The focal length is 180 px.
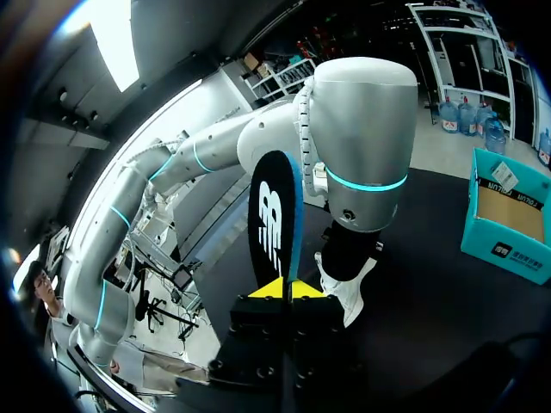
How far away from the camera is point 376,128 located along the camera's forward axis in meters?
0.116

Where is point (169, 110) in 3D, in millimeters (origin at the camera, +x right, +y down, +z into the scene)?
(-2921, -2479, 3194)

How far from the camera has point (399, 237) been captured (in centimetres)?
46.9

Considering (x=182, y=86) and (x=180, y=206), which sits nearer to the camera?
(x=180, y=206)

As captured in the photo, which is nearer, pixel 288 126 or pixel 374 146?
pixel 374 146

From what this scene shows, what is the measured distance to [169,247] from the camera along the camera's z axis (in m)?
2.039

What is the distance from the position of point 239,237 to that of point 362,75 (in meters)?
0.890

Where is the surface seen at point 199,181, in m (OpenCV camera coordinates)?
(-1.220, -0.408, 2.240)

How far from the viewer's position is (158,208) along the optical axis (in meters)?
3.497

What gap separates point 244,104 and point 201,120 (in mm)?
1277

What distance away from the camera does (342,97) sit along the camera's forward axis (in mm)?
111

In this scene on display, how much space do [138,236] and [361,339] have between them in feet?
6.829

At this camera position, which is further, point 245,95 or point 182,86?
point 245,95

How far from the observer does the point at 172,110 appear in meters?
3.246

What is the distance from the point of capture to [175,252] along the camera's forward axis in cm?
200.1

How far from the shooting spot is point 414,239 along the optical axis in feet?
1.426

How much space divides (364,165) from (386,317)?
0.407m
